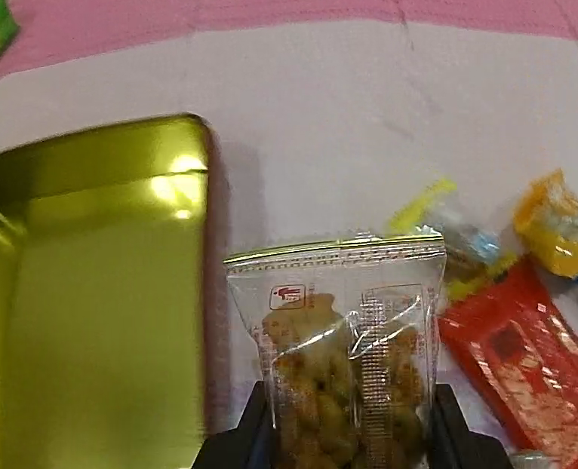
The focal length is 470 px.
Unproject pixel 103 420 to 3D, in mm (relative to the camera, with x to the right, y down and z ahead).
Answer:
(-90, 84, 194)

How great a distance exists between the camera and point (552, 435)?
160mm

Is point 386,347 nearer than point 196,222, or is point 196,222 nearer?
point 386,347

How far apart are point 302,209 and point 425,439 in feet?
0.514

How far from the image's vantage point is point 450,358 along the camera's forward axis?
192mm

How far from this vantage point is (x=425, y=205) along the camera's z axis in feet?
0.696

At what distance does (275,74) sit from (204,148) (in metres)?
0.098

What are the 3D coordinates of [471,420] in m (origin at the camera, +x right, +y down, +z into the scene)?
(0.078, 0.081, 0.179)

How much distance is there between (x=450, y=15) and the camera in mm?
309

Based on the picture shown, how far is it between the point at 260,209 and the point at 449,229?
3.76 inches

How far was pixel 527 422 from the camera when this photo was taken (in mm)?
165

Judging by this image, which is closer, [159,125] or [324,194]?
[159,125]

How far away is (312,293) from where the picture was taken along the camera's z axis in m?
0.112

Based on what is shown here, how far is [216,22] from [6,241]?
21.2 centimetres

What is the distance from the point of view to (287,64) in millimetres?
291

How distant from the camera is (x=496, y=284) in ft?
0.646

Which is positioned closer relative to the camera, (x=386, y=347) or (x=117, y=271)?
(x=386, y=347)

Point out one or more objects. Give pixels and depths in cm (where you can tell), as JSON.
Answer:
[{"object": "gold tin", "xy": [47, 307], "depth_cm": 22.4}, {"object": "clear snack bag", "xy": [345, 405]}]
